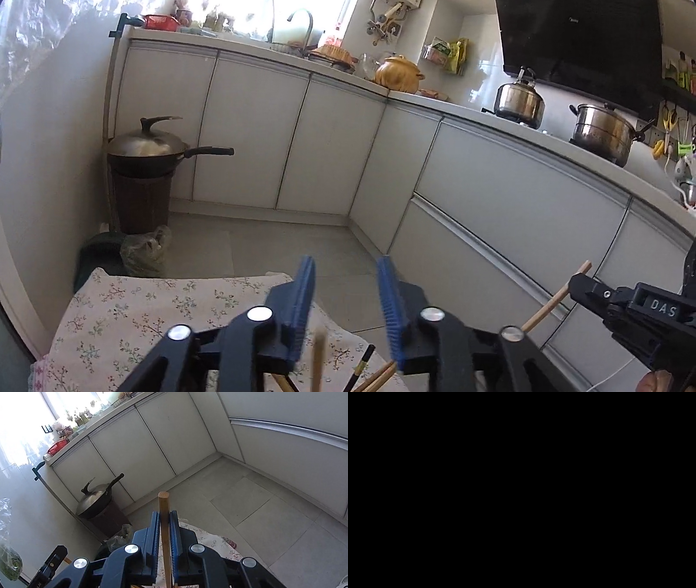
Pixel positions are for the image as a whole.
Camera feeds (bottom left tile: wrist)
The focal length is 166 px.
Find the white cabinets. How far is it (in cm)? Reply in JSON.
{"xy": [141, 443], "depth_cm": 120.3}
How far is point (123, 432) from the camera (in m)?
1.15
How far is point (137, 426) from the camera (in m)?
1.16
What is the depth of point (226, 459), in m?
1.34
